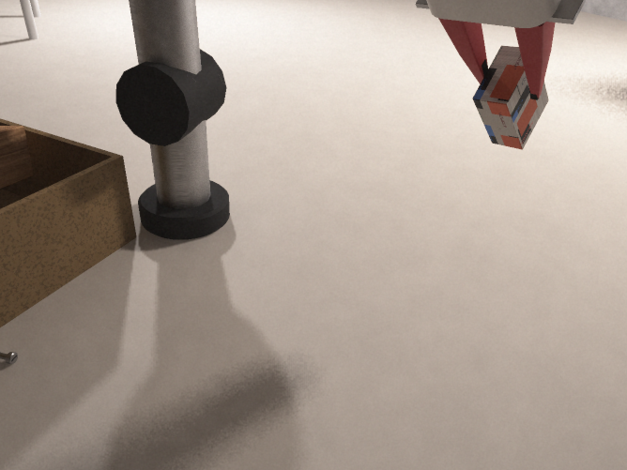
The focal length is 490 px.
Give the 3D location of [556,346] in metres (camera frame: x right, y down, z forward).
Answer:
(0.261, 0.121, 0.540)

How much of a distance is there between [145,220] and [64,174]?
0.406ft

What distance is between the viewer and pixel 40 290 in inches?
21.44

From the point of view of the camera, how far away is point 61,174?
66.0 cm

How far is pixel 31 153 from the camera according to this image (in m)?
0.668

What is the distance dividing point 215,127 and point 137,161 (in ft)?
0.689

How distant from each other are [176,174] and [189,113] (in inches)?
3.96

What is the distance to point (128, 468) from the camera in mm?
392

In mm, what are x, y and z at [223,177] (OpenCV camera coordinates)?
(-152, -96, 826)

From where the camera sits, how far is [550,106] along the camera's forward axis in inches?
49.11

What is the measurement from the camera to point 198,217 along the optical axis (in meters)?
0.654

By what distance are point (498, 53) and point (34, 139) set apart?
22.86 inches

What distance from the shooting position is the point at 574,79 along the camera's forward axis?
4.851 ft

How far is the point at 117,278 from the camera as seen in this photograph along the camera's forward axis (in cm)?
59.0

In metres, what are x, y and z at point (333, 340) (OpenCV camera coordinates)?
(0.021, 0.112, 0.527)

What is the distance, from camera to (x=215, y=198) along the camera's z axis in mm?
696

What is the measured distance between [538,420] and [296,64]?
48.61 inches
